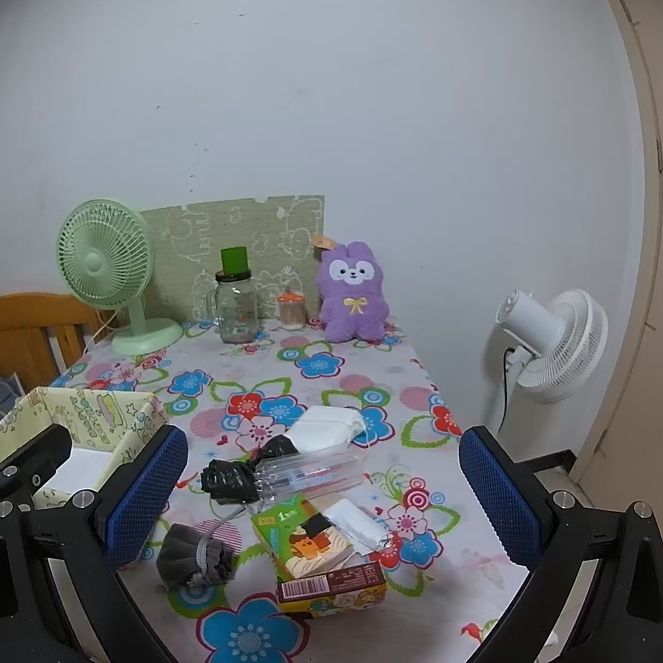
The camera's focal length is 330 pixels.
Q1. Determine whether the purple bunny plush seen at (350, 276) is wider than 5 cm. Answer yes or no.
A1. yes

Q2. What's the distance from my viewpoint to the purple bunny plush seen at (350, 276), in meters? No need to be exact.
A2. 0.65 m

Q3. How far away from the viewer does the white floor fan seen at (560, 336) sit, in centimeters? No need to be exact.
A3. 60 cm

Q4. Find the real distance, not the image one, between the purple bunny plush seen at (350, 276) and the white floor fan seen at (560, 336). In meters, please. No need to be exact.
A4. 0.49 m

